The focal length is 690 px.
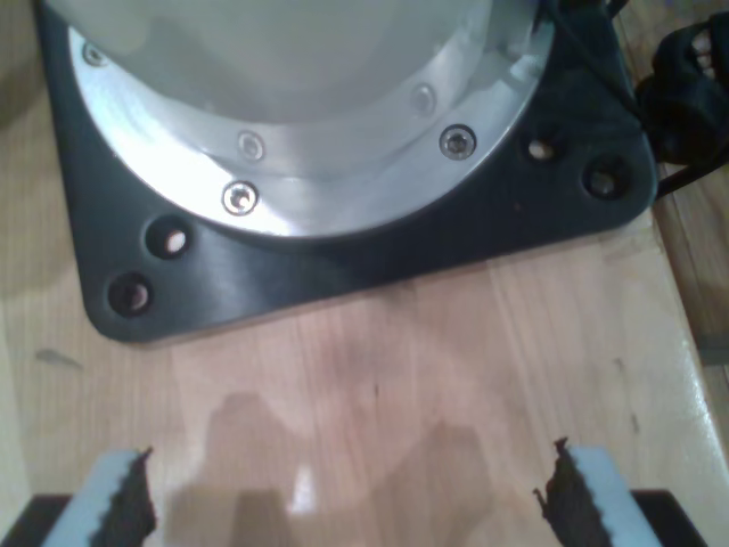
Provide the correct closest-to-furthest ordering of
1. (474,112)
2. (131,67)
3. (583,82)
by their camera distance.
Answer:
(131,67) < (474,112) < (583,82)

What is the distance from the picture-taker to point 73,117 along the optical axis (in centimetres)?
18.8

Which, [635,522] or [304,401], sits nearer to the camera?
[635,522]

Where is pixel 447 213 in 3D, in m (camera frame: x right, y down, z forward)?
(0.019, -0.015, 0.164)

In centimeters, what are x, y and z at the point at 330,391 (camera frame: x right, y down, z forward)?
(-0.9, 2.9, 18.0)

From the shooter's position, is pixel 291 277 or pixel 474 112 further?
pixel 291 277

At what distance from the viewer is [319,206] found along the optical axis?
157 millimetres

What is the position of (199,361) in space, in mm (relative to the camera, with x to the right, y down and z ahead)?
(-44, 22, 183)

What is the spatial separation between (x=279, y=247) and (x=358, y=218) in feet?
0.072

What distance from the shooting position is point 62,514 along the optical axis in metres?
0.107

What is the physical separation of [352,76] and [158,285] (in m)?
0.105

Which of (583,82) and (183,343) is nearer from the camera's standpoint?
(583,82)

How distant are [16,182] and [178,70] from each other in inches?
4.86

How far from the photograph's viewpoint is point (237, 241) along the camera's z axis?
0.171 meters

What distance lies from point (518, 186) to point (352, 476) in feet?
0.273

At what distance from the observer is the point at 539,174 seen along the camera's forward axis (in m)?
0.179

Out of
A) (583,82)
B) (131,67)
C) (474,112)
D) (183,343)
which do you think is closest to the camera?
(131,67)

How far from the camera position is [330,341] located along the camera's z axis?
0.182 m

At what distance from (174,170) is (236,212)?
19 millimetres

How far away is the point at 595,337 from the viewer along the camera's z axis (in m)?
0.177

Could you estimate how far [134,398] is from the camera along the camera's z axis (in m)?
0.183

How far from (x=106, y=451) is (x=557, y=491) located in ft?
0.383

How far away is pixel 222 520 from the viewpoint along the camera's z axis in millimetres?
178
